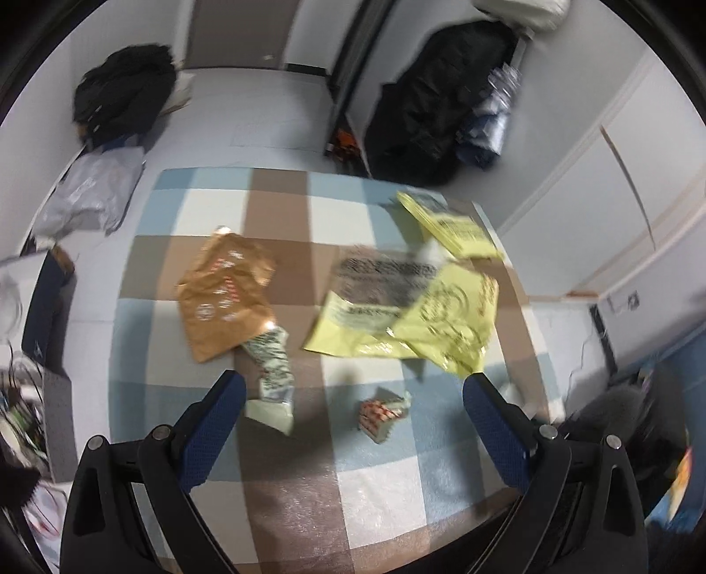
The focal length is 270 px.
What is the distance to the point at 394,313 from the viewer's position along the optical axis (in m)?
0.197

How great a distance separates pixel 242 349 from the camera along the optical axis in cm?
17.7

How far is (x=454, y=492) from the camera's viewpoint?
6.80 inches

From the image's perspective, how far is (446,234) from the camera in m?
0.240

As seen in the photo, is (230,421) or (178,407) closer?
(230,421)

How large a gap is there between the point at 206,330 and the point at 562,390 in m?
1.306

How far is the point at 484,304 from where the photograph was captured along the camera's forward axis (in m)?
0.176

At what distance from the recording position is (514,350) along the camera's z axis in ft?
0.868

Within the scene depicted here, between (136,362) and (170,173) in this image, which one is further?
(170,173)

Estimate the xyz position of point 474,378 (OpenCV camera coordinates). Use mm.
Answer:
(49, 31, 97)

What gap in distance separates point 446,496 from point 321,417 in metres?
0.127

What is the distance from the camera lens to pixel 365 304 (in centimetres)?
20.5

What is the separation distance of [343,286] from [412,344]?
7.0 centimetres

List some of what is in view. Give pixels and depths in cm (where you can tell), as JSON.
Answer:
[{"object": "green-white wrapper", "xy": [272, 367], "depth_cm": 16.4}, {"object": "small red-and-white wrapper", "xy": [382, 411], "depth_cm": 16.6}, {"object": "grey plastic bag", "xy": [93, 194]}]

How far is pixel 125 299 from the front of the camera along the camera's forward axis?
0.156 meters

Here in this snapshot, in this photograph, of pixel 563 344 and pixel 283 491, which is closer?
pixel 283 491

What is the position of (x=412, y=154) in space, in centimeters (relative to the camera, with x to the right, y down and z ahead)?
(11.7, -28.4, 46.3)

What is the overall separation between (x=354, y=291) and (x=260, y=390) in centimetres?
10.2
